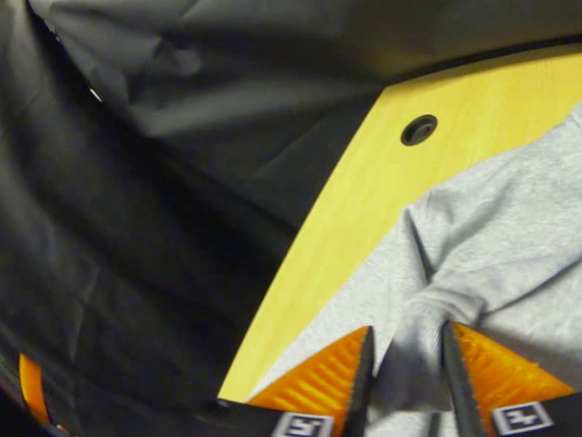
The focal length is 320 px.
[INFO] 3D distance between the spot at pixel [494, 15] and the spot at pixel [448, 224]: 10.2 in
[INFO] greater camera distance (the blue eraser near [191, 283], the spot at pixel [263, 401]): Not found
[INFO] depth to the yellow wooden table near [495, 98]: 10.3 in
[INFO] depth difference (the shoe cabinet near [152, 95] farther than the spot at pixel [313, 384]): Not in frame
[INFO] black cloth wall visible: 1
